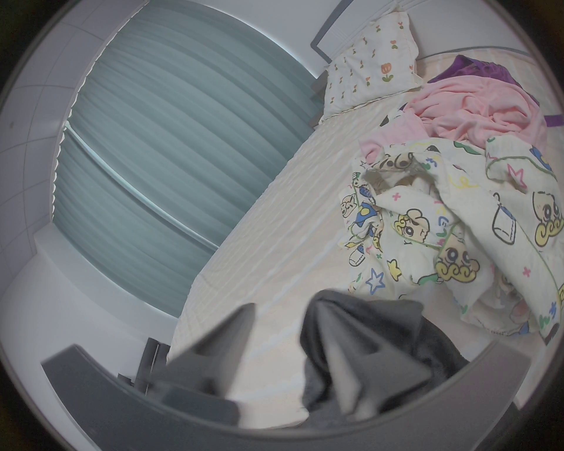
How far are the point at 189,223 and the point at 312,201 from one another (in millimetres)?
1309

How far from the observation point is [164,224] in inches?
48.64

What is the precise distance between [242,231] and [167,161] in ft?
3.196

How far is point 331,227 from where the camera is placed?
0.925 ft

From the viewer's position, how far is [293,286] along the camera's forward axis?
26.7cm

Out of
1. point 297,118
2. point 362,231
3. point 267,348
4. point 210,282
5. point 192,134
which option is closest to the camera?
point 362,231

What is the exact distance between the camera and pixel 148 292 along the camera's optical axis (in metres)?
1.486

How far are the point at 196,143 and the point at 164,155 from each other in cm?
30.5

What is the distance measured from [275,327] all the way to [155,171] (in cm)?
150.4

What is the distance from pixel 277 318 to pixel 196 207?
1.307m

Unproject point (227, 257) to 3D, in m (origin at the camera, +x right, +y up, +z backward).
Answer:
(-0.276, -0.163, -0.740)

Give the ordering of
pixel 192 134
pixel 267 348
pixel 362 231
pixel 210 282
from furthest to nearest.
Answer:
pixel 192 134 → pixel 210 282 → pixel 267 348 → pixel 362 231

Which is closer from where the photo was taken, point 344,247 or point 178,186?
point 344,247

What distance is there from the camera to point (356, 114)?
1.678 ft

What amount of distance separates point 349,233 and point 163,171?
4.882 ft

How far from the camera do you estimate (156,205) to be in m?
1.154

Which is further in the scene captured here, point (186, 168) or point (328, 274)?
point (186, 168)

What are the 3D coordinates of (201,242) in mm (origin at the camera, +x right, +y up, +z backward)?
(-787, -160, -1381)

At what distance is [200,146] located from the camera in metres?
1.061

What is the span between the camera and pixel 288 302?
0.250 m

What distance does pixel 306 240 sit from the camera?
1.049 ft

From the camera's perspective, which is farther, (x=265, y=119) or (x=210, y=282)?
(x=265, y=119)

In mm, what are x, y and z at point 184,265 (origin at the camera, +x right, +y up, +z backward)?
(-1052, -429, -1443)
